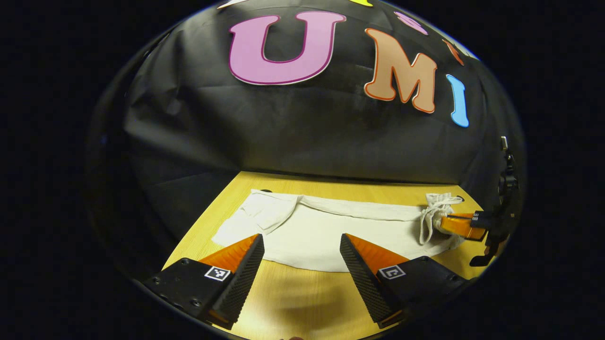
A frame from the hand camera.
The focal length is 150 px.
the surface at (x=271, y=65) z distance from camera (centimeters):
9.0
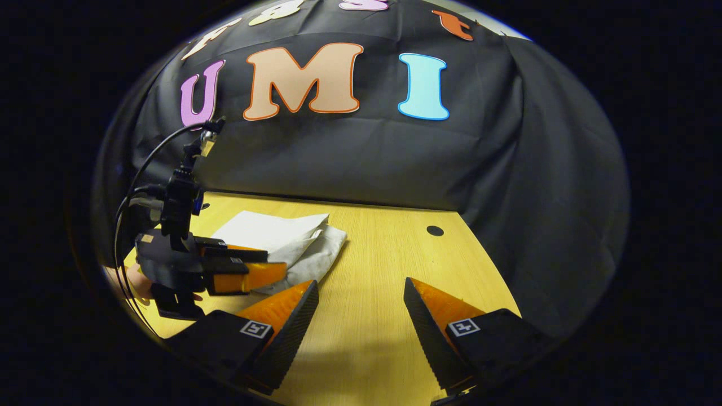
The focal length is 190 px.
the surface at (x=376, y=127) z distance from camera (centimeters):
50.0
